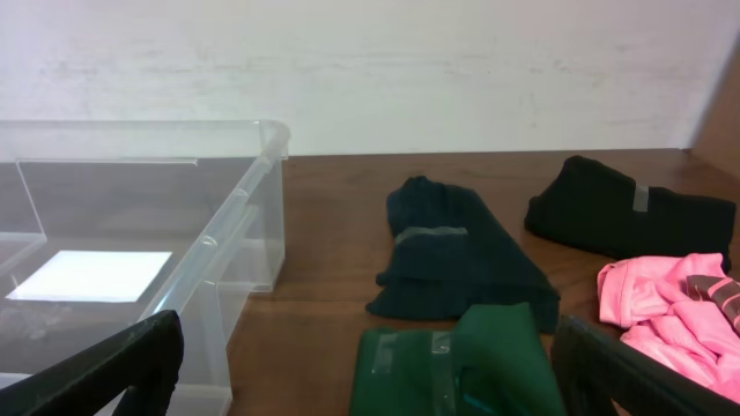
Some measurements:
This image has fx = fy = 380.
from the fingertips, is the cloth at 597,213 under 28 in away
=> Yes.
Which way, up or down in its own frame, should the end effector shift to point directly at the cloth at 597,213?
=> Down.
